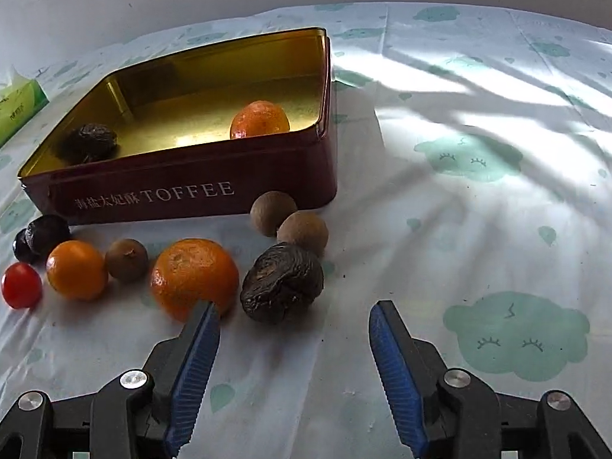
Between the claim that the red tomato at column 21, row 284 is further left than the dark wrinkled passion fruit at column 283, row 282 and the claim that the dark wrinkled passion fruit at column 283, row 282 is further left than the red tomato at column 21, row 284, which is mistaken, the second claim or the first claim? -> the second claim
Which sideways nudge to the red tomato at column 21, row 284 is the risky one with the dark wrinkled passion fruit at column 283, row 282 nearby, right or left from the camera's view? -> right
